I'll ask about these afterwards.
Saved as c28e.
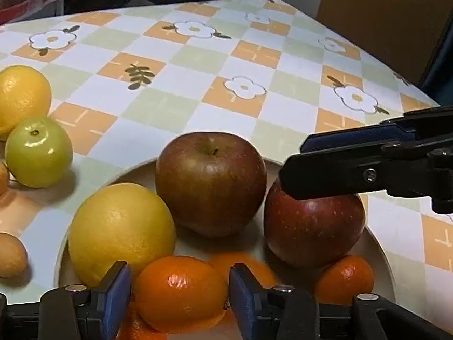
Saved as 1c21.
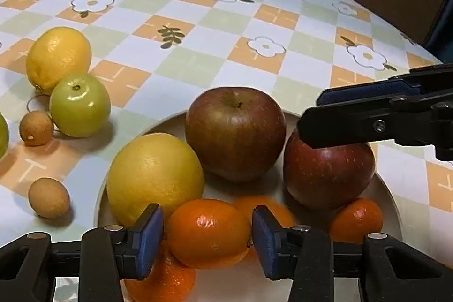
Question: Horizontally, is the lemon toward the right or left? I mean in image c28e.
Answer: Left.

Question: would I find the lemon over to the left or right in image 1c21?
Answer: Left.

